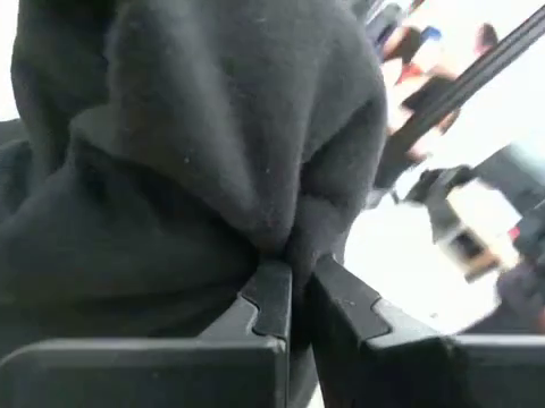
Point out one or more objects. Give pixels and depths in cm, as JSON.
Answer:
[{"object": "black garment", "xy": [284, 245], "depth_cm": 9.9}]

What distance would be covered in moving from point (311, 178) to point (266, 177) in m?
0.016

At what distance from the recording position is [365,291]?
7.8cm

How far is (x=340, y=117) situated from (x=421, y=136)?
2.146 ft

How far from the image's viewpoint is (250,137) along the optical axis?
0.320ft

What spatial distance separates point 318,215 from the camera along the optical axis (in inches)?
4.02

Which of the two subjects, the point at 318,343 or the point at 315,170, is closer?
the point at 318,343

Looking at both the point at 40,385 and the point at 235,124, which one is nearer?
the point at 40,385

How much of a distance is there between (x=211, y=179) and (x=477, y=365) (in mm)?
74

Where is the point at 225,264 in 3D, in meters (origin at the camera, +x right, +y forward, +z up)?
(-0.013, 0.104, -0.017)

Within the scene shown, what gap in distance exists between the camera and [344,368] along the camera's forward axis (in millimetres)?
64

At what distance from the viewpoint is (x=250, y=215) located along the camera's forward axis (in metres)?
0.095

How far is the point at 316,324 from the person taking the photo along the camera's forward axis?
84 millimetres

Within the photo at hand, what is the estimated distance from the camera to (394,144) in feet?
2.344

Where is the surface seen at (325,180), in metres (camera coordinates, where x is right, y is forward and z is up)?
(0.015, 0.107, 0.007)

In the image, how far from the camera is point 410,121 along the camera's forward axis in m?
0.687

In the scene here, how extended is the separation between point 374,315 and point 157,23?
0.080 meters

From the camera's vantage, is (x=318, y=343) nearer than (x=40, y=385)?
No
